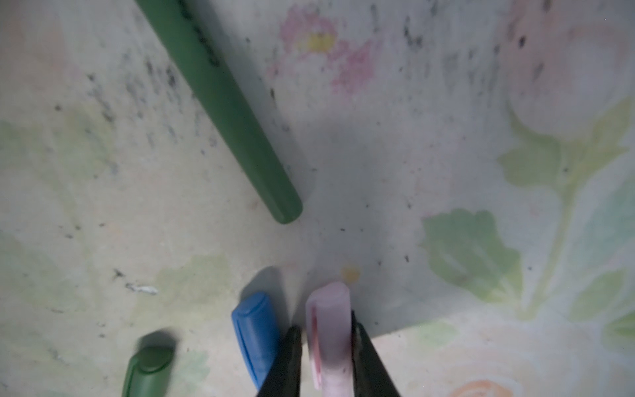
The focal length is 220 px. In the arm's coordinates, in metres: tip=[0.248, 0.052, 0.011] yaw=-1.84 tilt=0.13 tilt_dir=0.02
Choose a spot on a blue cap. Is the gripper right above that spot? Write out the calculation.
Blue cap: at (256, 330)
Where the gripper would land: (320, 335)
Error right in the picture ≈ -0.024 m
Error up in the picture ≈ 0.012 m
Picture right, in the arm's axes = (cos(yaw), sin(yaw)) = (cos(-1.84), sin(-1.84)) = (-0.266, -0.964)
Picture up, in the arm's axes = (-sin(yaw), cos(yaw)) = (0.964, -0.266)
Move = error right · picture right + error up · picture up = -0.024 · (-0.266, -0.964) + 0.012 · (0.964, -0.266) = (0.018, 0.020) m
Goal = tip + move = (0.248, 0.052) + (0.018, 0.020) = (0.266, 0.072) m
Length of the move = √(0.018² + 0.020²) = 0.027 m
Lined up (within 0.02 m)? 0.027 ≥ 0.02, so no
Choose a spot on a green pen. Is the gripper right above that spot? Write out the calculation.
Green pen: at (192, 51)
Where the gripper would land: (320, 335)
Error right in the picture ≈ -0.030 m
Error up in the picture ≈ 0.094 m
Picture right, in the arm's axes = (cos(yaw), sin(yaw)) = (cos(-1.84), sin(-1.84)) = (-0.266, -0.964)
Picture up, in the arm's axes = (-sin(yaw), cos(yaw)) = (0.964, -0.266)
Move = error right · picture right + error up · picture up = -0.030 · (-0.266, -0.964) + 0.094 · (0.964, -0.266) = (0.099, 0.004) m
Goal = tip + move = (0.248, 0.052) + (0.099, 0.004) = (0.347, 0.056) m
Length of the move = √(0.099² + 0.004²) = 0.099 m
Lined up (within 0.02 m)? 0.099 ≥ 0.02, so no
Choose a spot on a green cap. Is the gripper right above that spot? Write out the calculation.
Green cap: at (146, 381)
Where the gripper would land: (320, 335)
Error right in the picture ≈ -0.070 m
Error up in the picture ≈ -0.011 m
Picture right, in the arm's axes = (cos(yaw), sin(yaw)) = (cos(-1.84), sin(-1.84)) = (-0.266, -0.964)
Picture up, in the arm's axes = (-sin(yaw), cos(yaw)) = (0.964, -0.266)
Move = error right · picture right + error up · picture up = -0.070 · (-0.266, -0.964) + (-0.011) · (0.964, -0.266) = (0.008, 0.070) m
Goal = tip + move = (0.248, 0.052) + (0.008, 0.070) = (0.256, 0.122) m
Length of the move = √(0.008² + 0.070²) = 0.070 m
Lined up (within 0.02 m)? 0.070 ≥ 0.02, so no
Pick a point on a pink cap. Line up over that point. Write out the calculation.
Pink cap: at (329, 299)
Where the gripper would land: (320, 335)
Error right in the picture ≈ 0.003 m
Error up in the picture ≈ 0.022 m
Picture right, in the arm's axes = (cos(yaw), sin(yaw)) = (cos(-1.84), sin(-1.84)) = (-0.266, -0.964)
Picture up, in the arm's axes = (-sin(yaw), cos(yaw)) = (0.964, -0.266)
Move = error right · picture right + error up · picture up = 0.003 · (-0.266, -0.964) + 0.022 · (0.964, -0.266) = (0.020, -0.009) m
Goal = tip + move = (0.248, 0.052) + (0.020, -0.009) = (0.268, 0.043) m
Length of the move = √(0.020² + (-0.009)²) = 0.022 m
Lined up before the move (within 0.02 m)? 0.022 ≥ 0.02, so no
